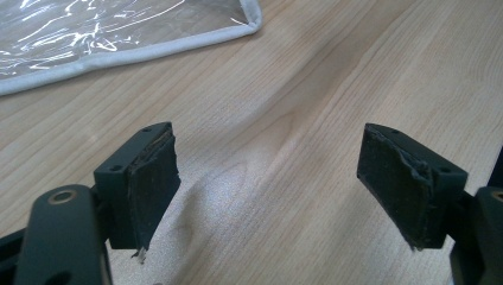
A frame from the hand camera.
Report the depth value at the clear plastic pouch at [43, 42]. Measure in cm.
16.0 cm
